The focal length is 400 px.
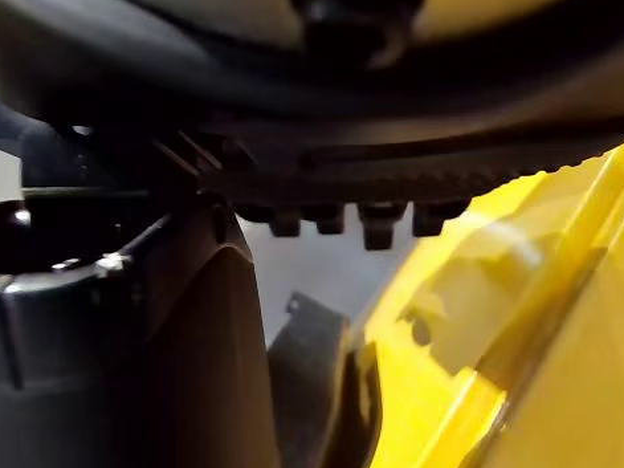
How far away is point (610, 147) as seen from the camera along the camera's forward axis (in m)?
0.071

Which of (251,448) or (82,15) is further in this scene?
(251,448)

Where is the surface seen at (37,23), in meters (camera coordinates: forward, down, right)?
(0.049, -0.025, -0.032)

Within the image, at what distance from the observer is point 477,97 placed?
57 mm

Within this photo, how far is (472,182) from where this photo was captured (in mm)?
74

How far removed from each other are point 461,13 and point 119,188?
0.165ft

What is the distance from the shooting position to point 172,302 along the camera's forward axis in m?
0.050

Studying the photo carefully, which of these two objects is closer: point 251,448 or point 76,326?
point 76,326

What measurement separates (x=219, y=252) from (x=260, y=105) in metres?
0.022

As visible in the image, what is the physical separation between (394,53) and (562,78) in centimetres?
2.3

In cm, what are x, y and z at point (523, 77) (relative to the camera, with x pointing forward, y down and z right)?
(5.5, -2.1, 2.9)

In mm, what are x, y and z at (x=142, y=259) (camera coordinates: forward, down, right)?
(45, 3, -19)

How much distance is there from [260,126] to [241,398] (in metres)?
0.044

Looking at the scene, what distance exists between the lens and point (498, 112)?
0.190 ft

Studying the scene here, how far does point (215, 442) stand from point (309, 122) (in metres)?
0.050

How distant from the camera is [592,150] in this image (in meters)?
0.068

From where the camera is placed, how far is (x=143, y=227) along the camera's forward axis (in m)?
0.053

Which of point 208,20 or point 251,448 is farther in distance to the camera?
point 251,448

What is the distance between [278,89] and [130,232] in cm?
2.8

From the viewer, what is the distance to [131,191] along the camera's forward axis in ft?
0.188

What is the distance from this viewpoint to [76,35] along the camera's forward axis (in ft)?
0.161
